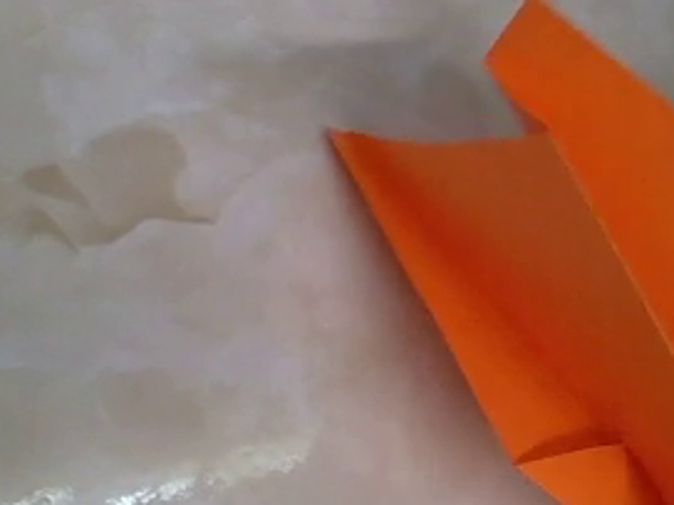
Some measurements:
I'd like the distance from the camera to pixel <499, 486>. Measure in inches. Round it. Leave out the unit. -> 10
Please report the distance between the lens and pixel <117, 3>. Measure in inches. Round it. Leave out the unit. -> 9
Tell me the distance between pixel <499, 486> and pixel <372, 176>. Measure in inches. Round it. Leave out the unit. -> 3
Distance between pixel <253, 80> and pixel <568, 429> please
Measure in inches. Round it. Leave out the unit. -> 5
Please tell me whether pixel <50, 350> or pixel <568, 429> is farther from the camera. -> pixel <568, 429>
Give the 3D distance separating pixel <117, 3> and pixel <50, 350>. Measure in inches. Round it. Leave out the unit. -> 3
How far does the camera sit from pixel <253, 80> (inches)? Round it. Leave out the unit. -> 10
